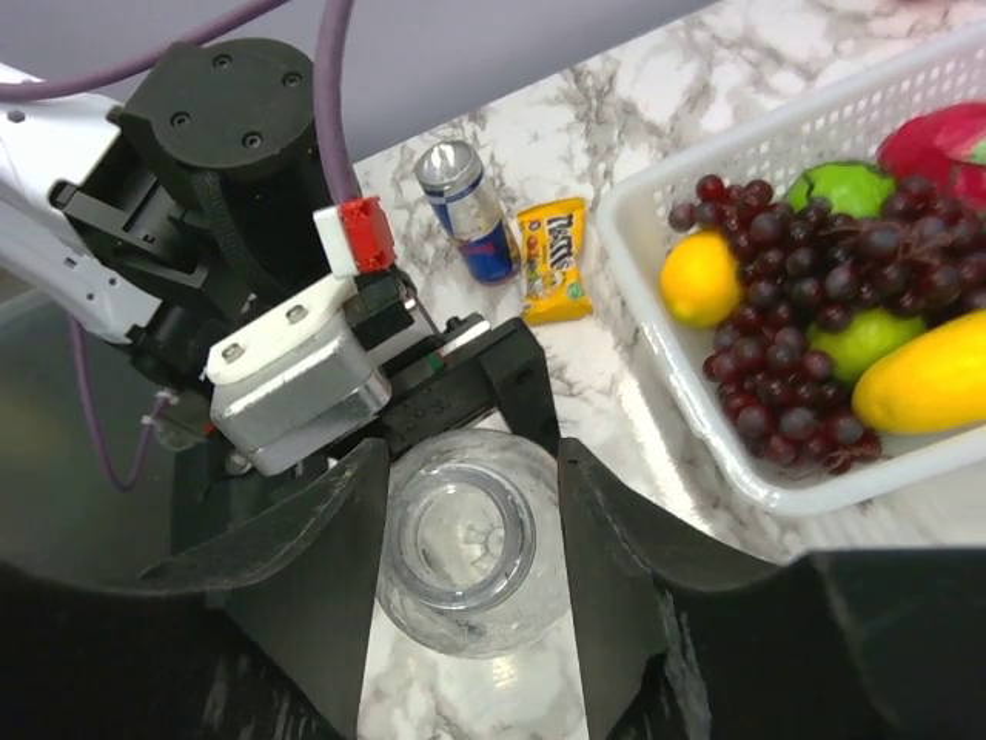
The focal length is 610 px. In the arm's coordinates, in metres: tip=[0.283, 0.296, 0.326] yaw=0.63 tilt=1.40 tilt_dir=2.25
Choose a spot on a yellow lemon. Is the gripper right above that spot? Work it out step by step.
Yellow lemon: pixel (700, 285)
Going straight down, the gripper lands at: (619, 623)
Error right in the image: about 0.088 m
Error up in the image: about 0.211 m
Image right, in the arm's axes = (cos(yaw), sin(yaw)) = (cos(0.63), sin(0.63)) = (0.808, 0.589)
Image up, in the arm's axes = (-sin(yaw), cos(yaw)) = (-0.589, 0.808)
Move = error right * image right + error up * image up = 0.088 * (0.808, 0.589) + 0.211 * (-0.589, 0.808) = (-0.053, 0.222) m
Goal = tip + move = (0.283, 0.296) + (-0.053, 0.222) = (0.230, 0.518) m
Distance to move = sqrt((-0.053)^2 + 0.222^2) = 0.228 m
Lined up (within 0.02 m)? 0.228 >= 0.02, so no
